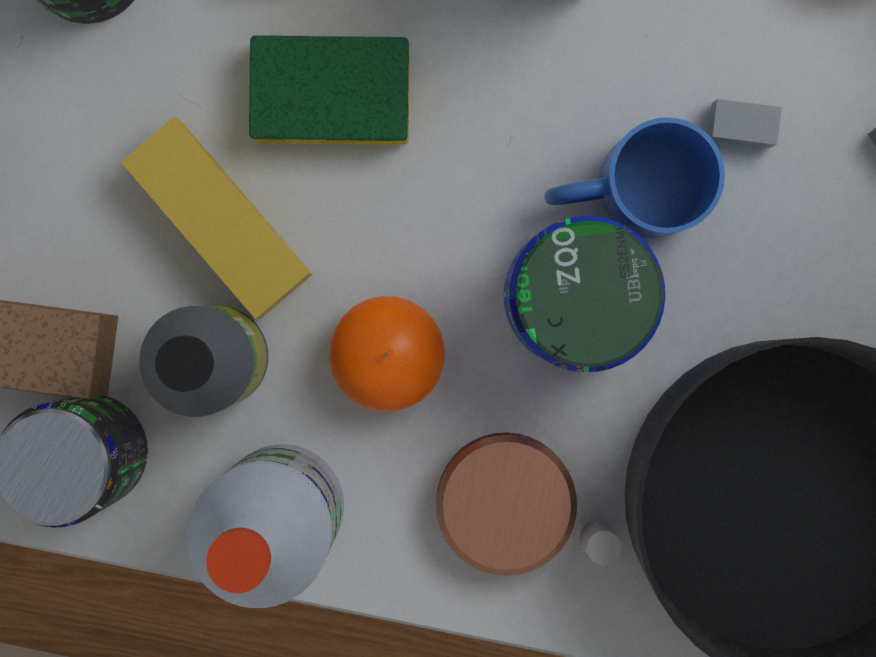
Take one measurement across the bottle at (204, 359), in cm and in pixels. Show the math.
Real size ≈ 6.1 cm
Edge pixels: (204, 306), (204, 415)
Size in the image = 415 - 306 = 109 px
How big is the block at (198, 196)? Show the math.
Real size ≈ 12.6 cm
Edge pixels: (148, 138), (285, 297)
Size in the image = √((285 - 148)² + (297 - 138)²) = 210 px
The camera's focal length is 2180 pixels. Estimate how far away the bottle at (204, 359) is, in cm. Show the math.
Distance from the camera = focal length × real size / size in the image = 2180 × 6.1 / 109 = 122.0 cm
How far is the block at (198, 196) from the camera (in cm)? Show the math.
Distance from the camera = focal length × real size / size in the image = 2180 × 12.6 / 210 = 130.8 cm
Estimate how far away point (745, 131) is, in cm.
131.7
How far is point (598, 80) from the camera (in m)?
1.34
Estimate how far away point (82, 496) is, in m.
1.20
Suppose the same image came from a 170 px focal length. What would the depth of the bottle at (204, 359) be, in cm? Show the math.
Distance from the camera = focal length × real size / size in the image = 170 × 6.1 / 109 = 9.5 cm
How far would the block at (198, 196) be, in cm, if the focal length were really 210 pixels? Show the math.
Distance from the camera = focal length × real size / size in the image = 210 × 12.6 / 210 = 12.6 cm
